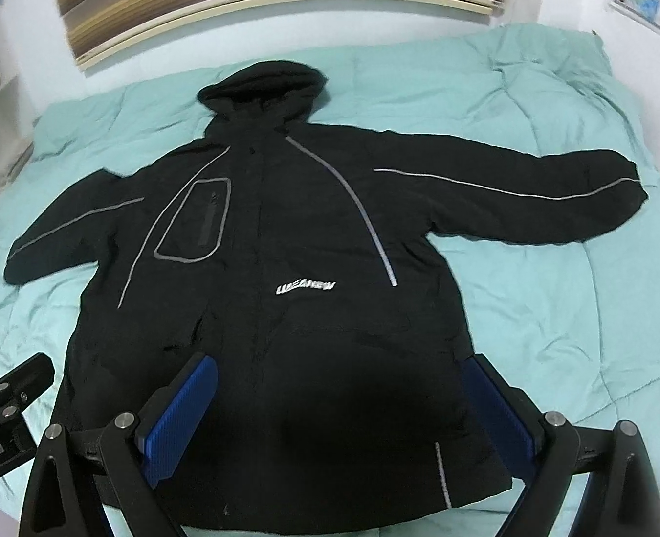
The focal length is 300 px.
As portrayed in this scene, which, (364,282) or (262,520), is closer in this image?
(262,520)

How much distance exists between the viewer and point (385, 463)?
25.0 centimetres

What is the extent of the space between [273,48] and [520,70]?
0.695 m

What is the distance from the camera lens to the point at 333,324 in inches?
13.85

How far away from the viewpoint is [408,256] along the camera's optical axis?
0.395m

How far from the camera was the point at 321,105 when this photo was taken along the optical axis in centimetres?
59.8

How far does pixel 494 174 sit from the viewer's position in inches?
16.70

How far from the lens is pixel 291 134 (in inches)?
21.08

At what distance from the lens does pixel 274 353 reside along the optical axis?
0.337 meters

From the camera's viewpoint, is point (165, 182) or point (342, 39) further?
point (342, 39)

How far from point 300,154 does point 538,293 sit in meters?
0.440

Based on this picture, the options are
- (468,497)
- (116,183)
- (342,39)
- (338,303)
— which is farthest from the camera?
(342,39)

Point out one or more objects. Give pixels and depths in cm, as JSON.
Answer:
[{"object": "mint-green quilt", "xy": [587, 316], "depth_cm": 31.4}, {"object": "black hooded jacket", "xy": [266, 324], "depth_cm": 35.6}]

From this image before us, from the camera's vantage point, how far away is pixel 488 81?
546 millimetres

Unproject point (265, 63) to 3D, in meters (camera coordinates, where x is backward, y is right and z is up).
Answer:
(-0.576, -0.155, 0.476)

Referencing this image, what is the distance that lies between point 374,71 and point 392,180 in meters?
0.380

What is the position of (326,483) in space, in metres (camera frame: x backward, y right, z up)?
(-0.242, -0.005, -0.211)

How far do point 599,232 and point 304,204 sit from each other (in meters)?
0.478
